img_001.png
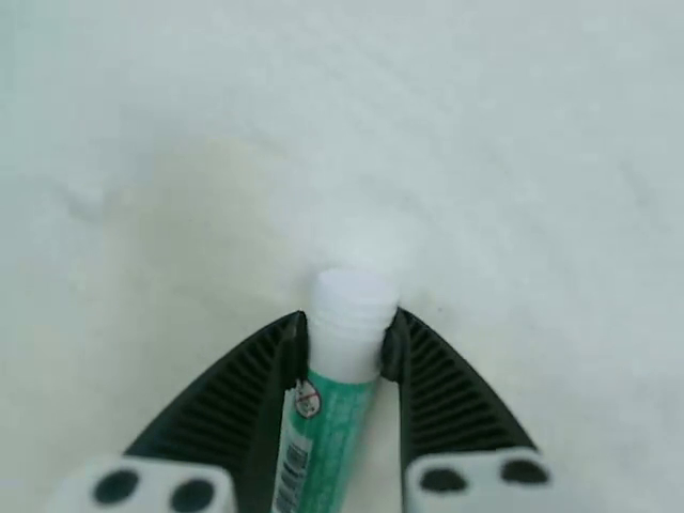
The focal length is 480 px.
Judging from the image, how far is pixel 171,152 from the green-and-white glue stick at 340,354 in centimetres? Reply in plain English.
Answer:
Around 8.0 centimetres, point to point.
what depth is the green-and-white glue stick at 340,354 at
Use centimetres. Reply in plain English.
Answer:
Around 12.6 centimetres.
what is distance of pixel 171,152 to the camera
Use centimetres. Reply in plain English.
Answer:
About 14.6 centimetres.
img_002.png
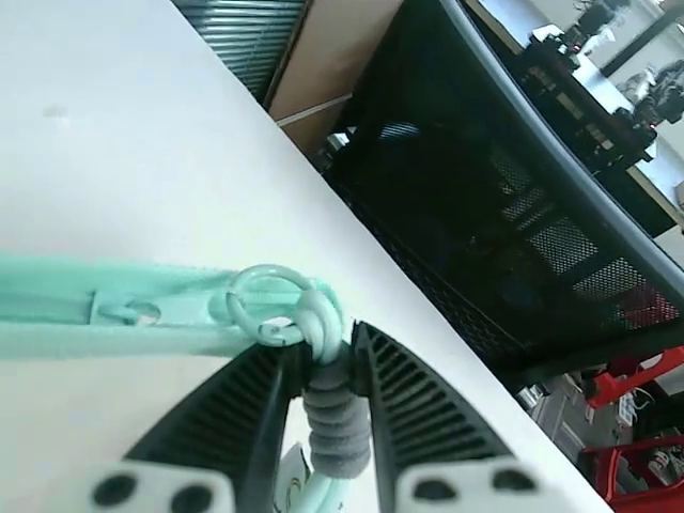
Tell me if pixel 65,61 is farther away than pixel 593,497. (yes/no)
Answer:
no
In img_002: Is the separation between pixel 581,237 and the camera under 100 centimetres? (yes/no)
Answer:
yes
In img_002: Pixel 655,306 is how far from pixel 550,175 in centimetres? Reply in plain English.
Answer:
That's roughly 17.0 centimetres.
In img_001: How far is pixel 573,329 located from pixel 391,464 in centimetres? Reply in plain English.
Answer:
It comes to 7.4 centimetres.
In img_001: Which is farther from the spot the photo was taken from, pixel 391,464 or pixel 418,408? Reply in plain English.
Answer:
The farther one is pixel 391,464.
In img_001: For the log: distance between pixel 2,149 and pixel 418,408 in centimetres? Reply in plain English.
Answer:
It's about 16.1 centimetres.
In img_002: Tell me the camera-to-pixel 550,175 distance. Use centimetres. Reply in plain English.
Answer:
42.9 centimetres.
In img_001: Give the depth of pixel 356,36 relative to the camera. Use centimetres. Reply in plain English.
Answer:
That's 12.9 centimetres.
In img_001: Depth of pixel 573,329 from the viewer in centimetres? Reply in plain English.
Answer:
It's 13.7 centimetres away.
